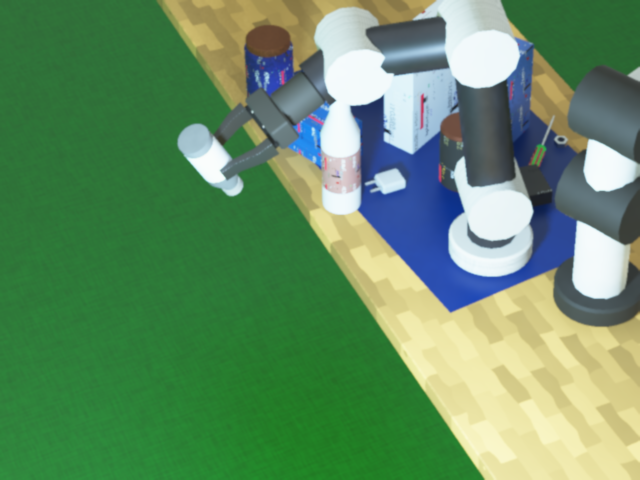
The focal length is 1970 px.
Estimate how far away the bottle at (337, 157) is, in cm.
298.0
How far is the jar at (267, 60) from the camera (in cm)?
318.6
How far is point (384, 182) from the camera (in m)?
3.095
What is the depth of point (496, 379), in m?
2.798
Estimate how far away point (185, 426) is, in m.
3.591
